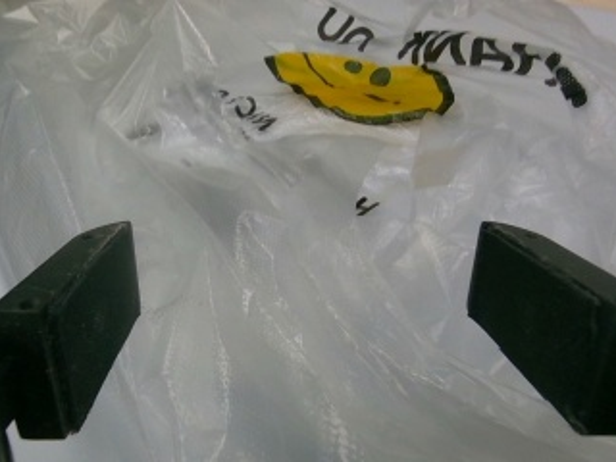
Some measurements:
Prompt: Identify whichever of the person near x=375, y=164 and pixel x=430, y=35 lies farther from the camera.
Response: There isn't a person in this view.

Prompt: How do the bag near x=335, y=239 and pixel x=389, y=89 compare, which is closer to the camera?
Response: The nearer one is the bag near x=335, y=239.

